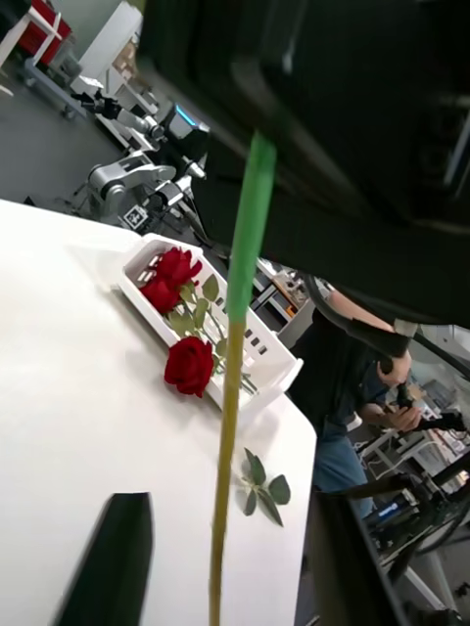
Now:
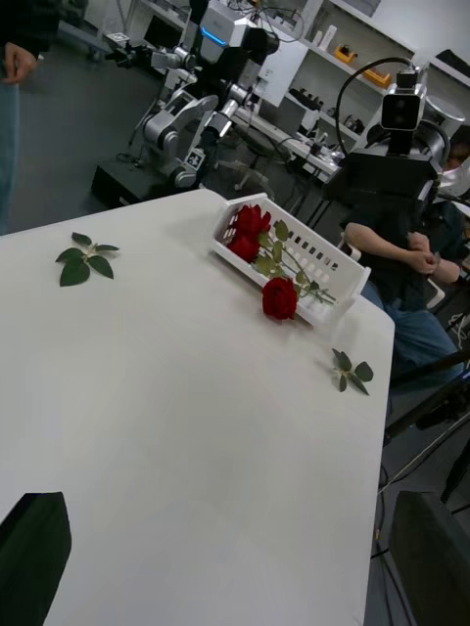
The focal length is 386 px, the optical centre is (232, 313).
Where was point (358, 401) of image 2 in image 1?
[269, 534]
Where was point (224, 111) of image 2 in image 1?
[179, 183]
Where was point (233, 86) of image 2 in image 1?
[193, 164]
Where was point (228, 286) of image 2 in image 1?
[125, 334]
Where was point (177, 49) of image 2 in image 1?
[148, 117]
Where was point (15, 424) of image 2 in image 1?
out of view
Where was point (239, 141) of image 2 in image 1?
[186, 227]
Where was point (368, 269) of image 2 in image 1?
[300, 361]
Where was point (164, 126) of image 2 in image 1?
[113, 178]
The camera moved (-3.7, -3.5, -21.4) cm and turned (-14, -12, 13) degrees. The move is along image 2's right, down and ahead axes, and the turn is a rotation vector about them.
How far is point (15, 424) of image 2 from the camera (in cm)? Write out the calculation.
Match in image 1: out of view, so can't triangulate
Estimated depth: about 41.7 cm
